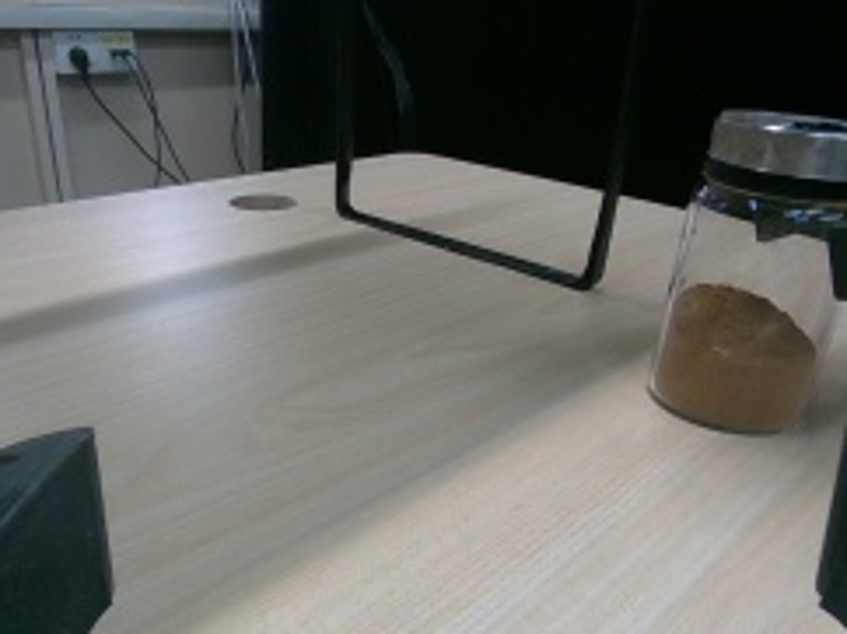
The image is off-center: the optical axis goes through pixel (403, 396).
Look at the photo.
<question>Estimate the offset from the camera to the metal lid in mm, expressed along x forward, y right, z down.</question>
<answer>(236, 131, -77)</answer>
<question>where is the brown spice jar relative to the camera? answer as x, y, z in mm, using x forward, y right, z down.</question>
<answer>(274, 120, -10)</answer>
